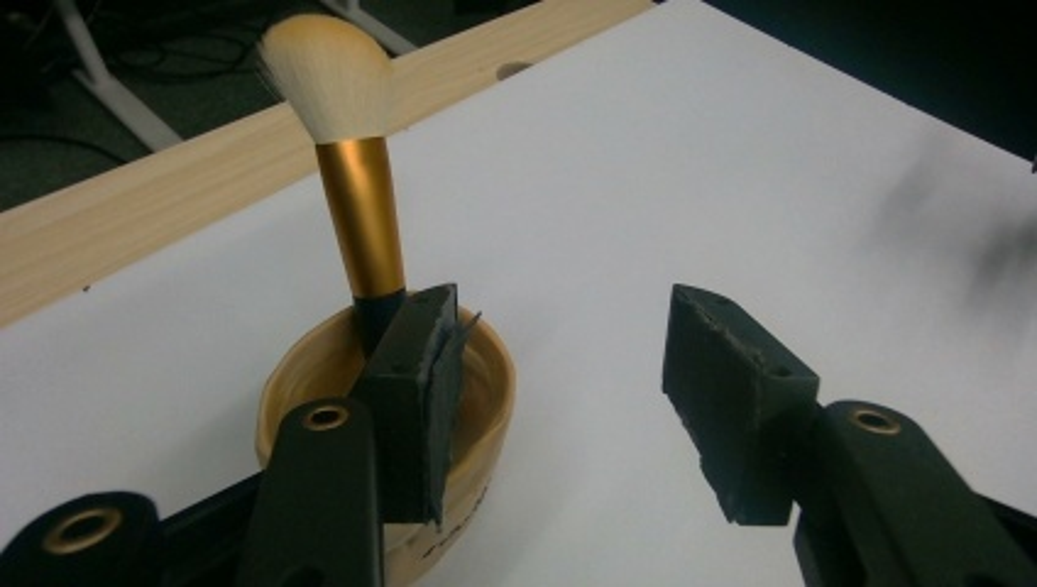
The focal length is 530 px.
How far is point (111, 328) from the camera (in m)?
0.24
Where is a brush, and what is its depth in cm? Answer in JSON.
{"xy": [328, 67], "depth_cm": 12.7}
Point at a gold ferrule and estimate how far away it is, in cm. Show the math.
Position in the image: (355, 160)
Edges: (350, 139), (376, 296)
Apparent span = √((376 - 350)² + (296 - 139)²) = 159 px
True span ≈ 4.6 cm
Distance = focal length · true span / apparent span = 530 · 4.6 / 159 = 15.3 cm
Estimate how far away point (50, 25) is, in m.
1.33
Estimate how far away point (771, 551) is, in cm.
22.7
